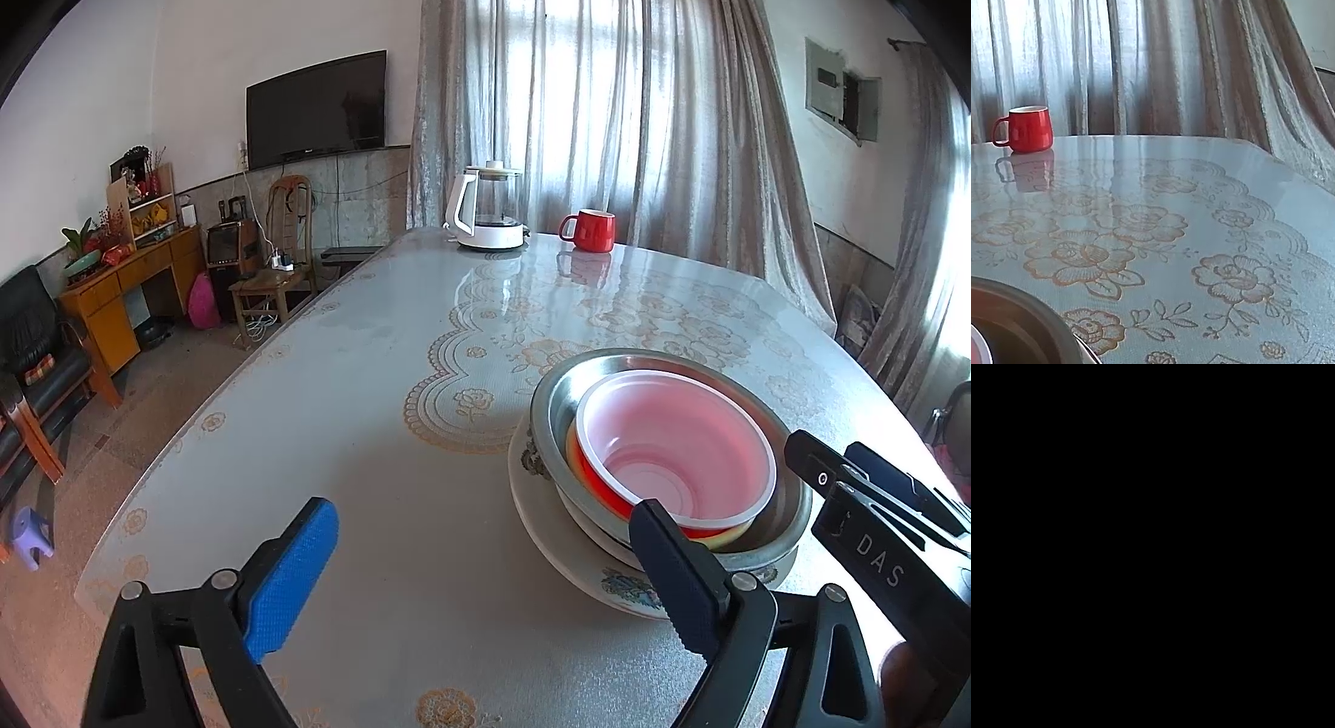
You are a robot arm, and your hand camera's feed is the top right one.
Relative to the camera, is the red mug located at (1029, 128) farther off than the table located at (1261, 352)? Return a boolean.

True

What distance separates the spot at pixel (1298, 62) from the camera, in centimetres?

185.9 centimetres.

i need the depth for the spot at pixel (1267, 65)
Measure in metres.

1.832 metres.

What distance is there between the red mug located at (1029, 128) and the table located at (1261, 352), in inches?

23.9 inches.

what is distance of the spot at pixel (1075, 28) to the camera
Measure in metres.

1.769 metres.

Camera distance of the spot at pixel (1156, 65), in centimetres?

187.8 centimetres.

